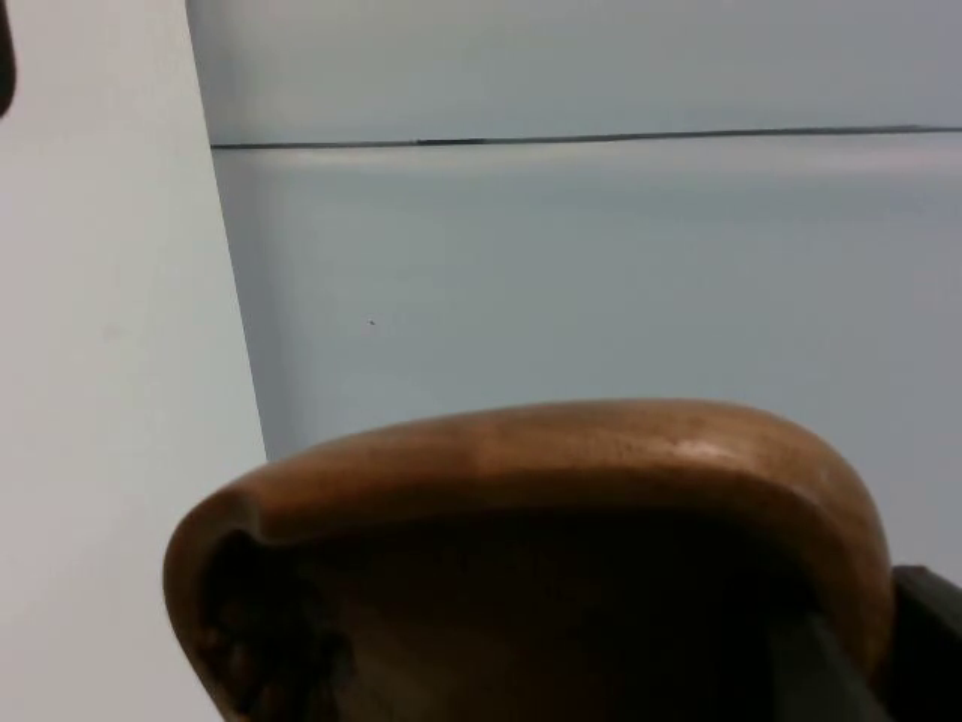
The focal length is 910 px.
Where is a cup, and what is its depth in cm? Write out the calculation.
Location: (526, 543)
Edge pixels: (166, 561), (890, 561)
Size in the image = 890 - 166 = 724 px
True size ~ 9.6 cm
Depth = focal length * true size / size in the image = 910 * 9.6 / 724 = 12.1 cm
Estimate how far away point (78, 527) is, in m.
0.474
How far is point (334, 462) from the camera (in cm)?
11.9
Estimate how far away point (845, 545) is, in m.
0.105
